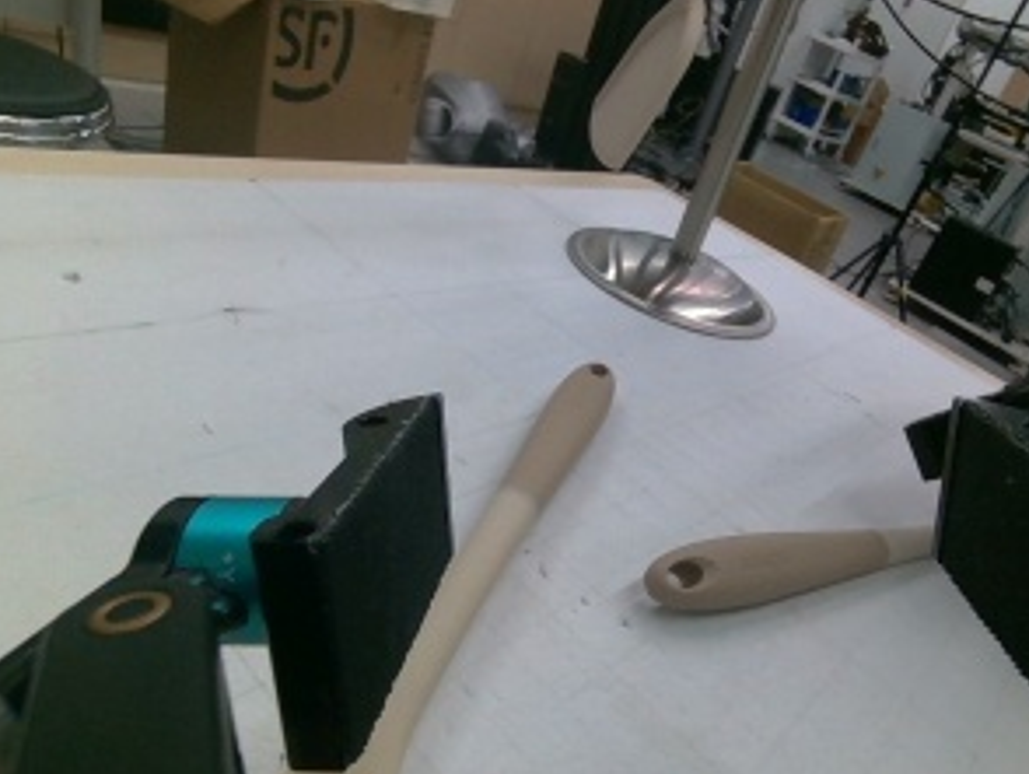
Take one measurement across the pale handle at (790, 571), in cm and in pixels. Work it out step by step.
Actual span ~ 2.1 cm
Endpoints: (785, 534), (794, 593)
Span in the image = sqrt((794 - 785)**2 + (593 - 534)**2) = 60 px
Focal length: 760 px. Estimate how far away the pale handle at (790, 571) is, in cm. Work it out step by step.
Distance from the camera = focal length * actual span / span in the image = 760 * 2.1 / 60 = 26.6 cm
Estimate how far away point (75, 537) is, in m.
0.193
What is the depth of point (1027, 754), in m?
0.251
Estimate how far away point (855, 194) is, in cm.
457.6
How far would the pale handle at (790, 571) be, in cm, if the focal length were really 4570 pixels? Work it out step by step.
Distance from the camera = focal length * actual span / span in the image = 4570 * 2.1 / 60 = 159.9 cm
